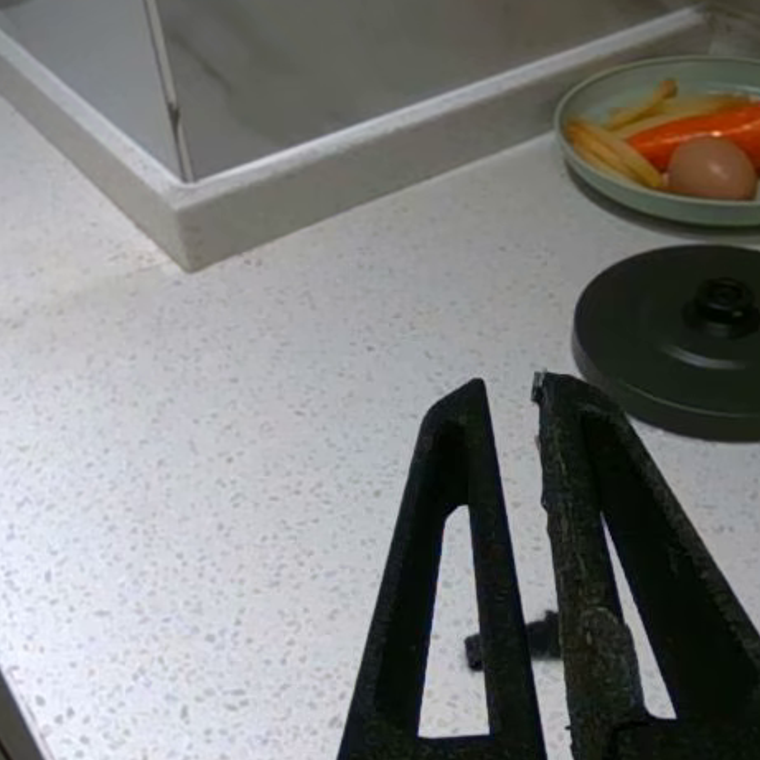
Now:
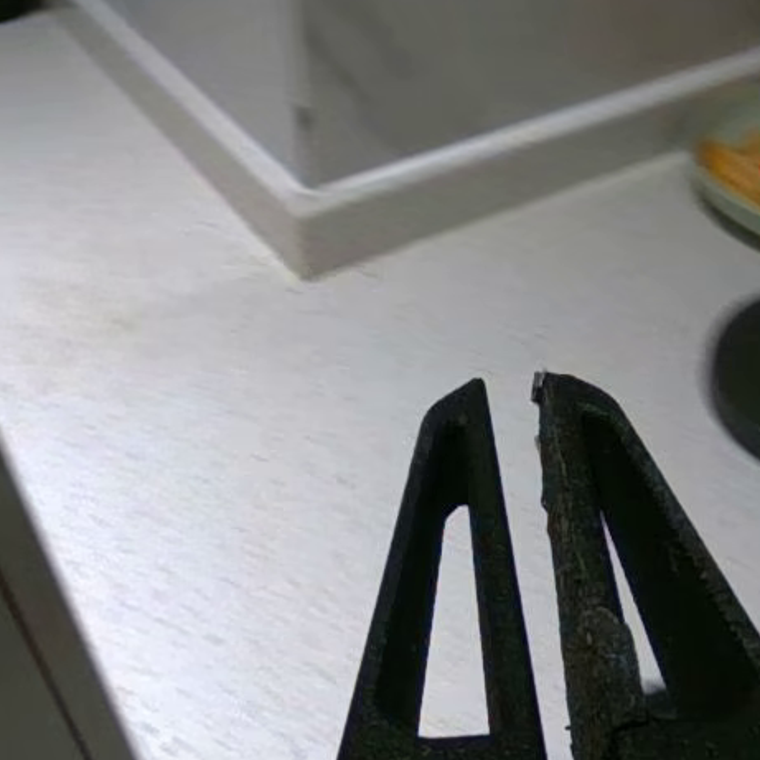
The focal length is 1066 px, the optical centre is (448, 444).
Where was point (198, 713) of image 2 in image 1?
[88, 682]
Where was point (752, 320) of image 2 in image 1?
[612, 283]
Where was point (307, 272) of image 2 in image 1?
[191, 264]
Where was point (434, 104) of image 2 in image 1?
[305, 95]
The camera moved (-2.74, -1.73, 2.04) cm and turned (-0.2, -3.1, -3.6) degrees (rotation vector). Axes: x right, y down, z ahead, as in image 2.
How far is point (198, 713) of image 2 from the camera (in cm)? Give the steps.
Same point in image 1: (88, 682)
Lens distortion: small
With the camera's turn undone = (88, 682) rotated by (0.2, 3.1, 3.6) degrees = (138, 653)
Parallax in x = 138 − 198 = -60 px
Pixels from centre = 138 − 448 = -310 px
Depth = (focal length × move right − pixels from centre × move ahead) ÷ parallax = (1066 × (-2.74) − (-310) × 2.04) ÷ (-60) = (-2920.84 − (-632.4)) ÷ (-60) = -2288.44 ÷ (-60) = 38.1 cm
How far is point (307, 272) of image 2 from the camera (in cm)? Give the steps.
Same point in image 1: (191, 264)
Lens distortion: small
With the camera's turn undone = (191, 264) rotated by (0.2, 3.1, 3.6) degrees = (263, 248)
Parallax in x = 263 − 307 = -44 px
Pixels from centre = 263 − 448 = -185 px
Depth = (focal length × move right − pixels from centre × move ahead) ÷ parallax = (1066 × (-2.74) − (-185) × 2.04) ÷ (-44) = (-2920.84 − (-377.4)) ÷ (-44) = -2543.44 ÷ (-44) = 57.8 cm
